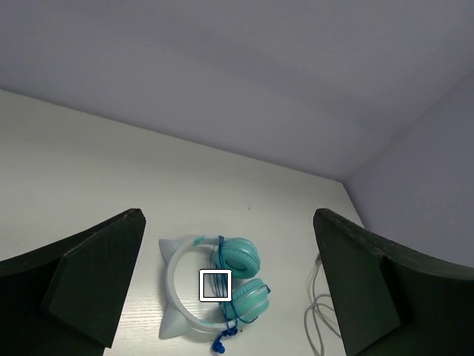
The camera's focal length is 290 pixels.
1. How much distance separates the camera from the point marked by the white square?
54.3cm
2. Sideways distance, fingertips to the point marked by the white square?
left by 3.7cm
